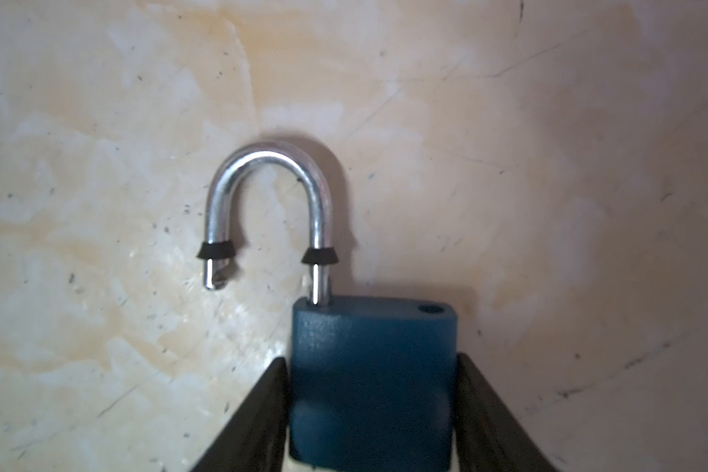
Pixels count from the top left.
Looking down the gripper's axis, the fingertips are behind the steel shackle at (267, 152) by 26 mm.
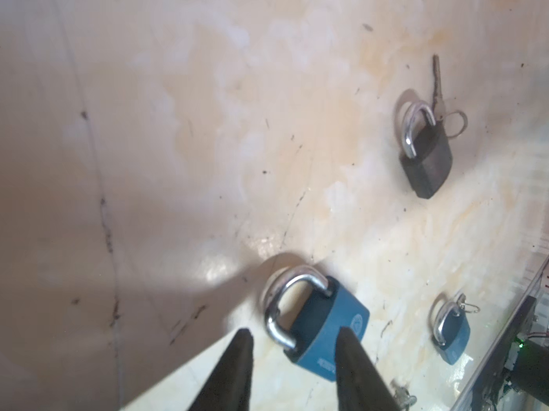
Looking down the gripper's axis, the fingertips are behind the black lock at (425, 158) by 72 mm.
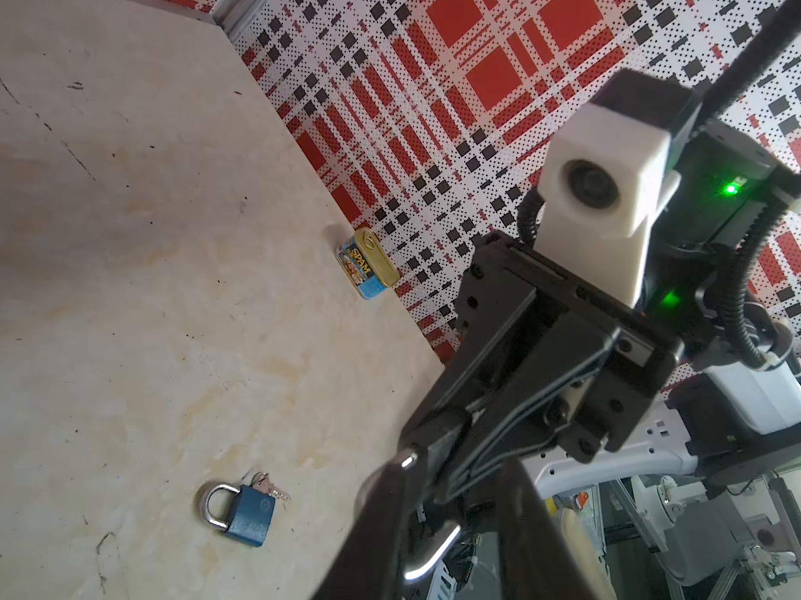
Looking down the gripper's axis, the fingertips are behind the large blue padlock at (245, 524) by 148 mm.
